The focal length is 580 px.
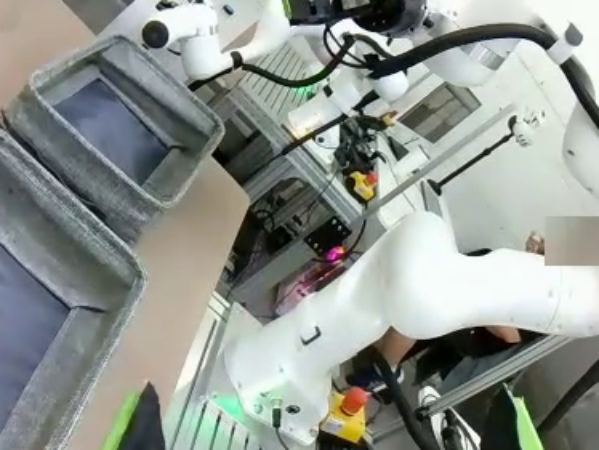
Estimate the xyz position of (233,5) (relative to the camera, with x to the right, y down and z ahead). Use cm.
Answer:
(-26.5, -88.7, 223.2)

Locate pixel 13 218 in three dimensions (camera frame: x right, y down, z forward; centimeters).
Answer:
(-27.8, -0.9, 52.1)

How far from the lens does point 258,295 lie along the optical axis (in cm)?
216.9

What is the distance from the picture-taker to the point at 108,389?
1.709ft

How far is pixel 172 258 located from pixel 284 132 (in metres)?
1.161

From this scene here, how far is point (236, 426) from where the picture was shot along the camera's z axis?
0.848 metres

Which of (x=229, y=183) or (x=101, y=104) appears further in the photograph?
(x=229, y=183)

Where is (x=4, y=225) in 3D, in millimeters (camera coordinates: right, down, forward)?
(-286, -3, 515)

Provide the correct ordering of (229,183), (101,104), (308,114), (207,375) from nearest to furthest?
(101,104), (207,375), (229,183), (308,114)

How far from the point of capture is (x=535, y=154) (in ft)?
10.972

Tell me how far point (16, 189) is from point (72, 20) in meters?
0.473

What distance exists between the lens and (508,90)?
126.09 inches

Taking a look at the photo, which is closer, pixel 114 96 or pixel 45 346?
pixel 45 346

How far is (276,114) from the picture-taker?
6.061 feet

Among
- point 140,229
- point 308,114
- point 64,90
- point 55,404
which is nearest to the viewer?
point 55,404

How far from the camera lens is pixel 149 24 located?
49.02 inches

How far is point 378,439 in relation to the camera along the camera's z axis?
1127 millimetres

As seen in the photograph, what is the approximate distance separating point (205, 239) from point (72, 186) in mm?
244

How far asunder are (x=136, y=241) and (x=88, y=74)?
0.286m

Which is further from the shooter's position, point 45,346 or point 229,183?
point 229,183

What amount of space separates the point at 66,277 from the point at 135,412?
45.5 cm

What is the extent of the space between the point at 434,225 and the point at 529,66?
2.745 meters

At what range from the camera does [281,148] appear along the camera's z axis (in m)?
1.845
